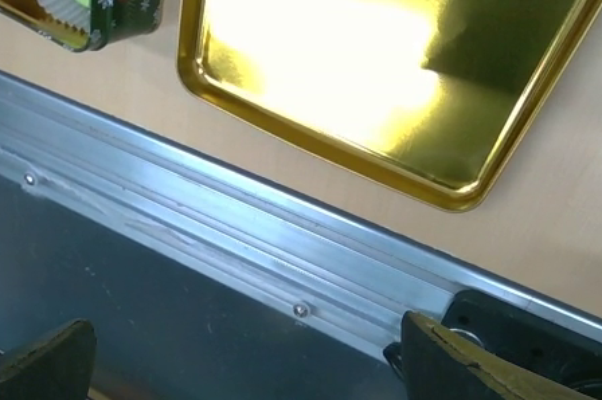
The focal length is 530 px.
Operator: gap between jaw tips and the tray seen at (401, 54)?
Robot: Roughly 16.2 centimeters
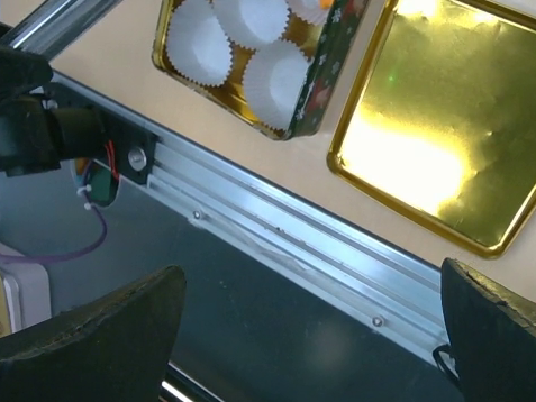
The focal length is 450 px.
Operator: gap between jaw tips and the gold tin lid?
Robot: Roughly 25.5 centimeters
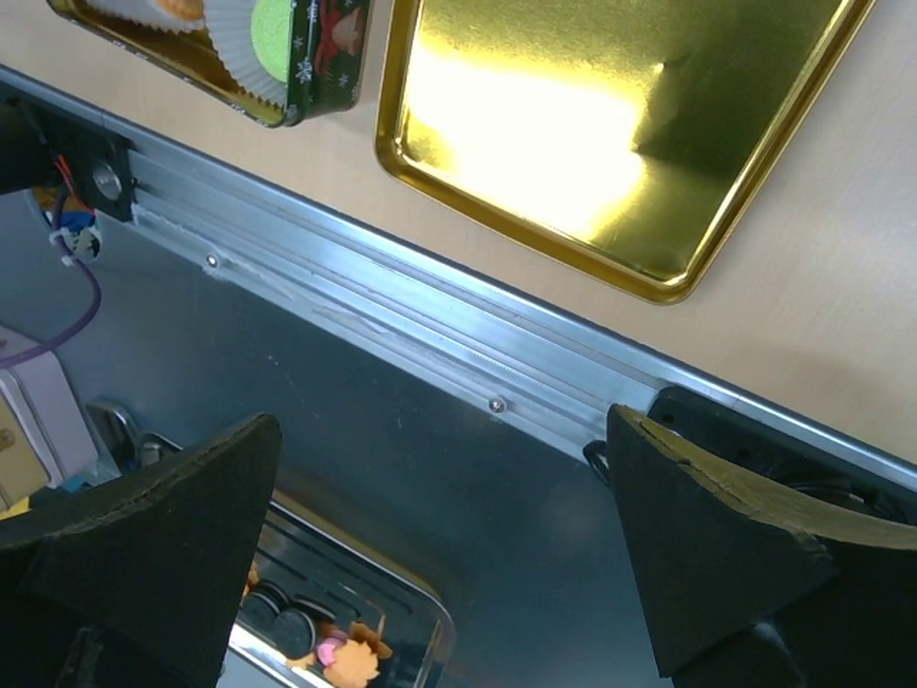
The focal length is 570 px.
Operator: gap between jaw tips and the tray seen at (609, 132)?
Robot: Roughly 16.8 centimeters
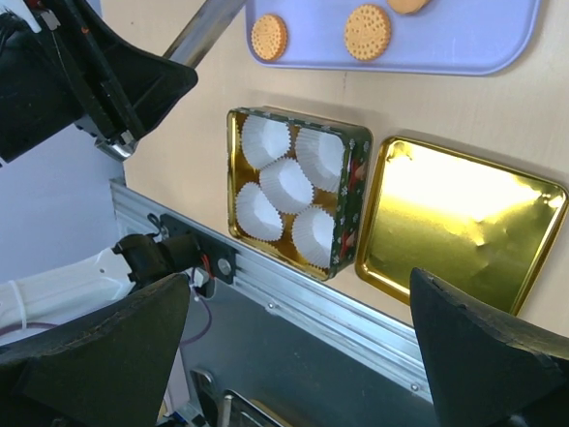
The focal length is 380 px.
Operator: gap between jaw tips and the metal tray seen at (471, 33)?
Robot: Roughly 28.2 centimeters
